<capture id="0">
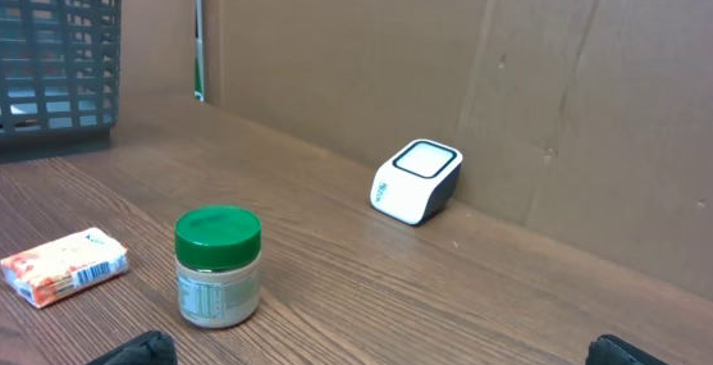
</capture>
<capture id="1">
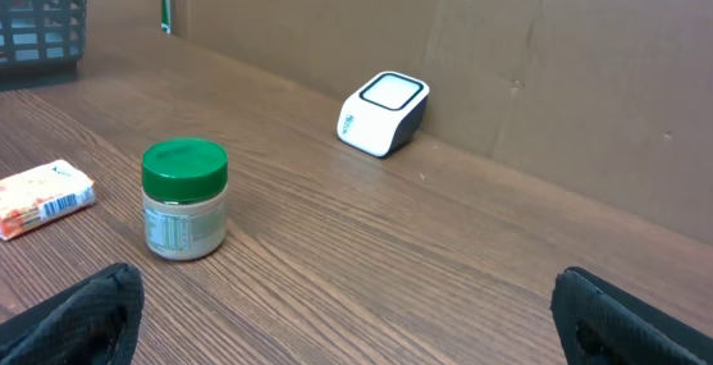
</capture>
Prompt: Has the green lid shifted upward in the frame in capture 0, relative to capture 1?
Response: no

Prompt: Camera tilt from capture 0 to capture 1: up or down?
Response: down

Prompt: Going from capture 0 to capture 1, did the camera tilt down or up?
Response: down

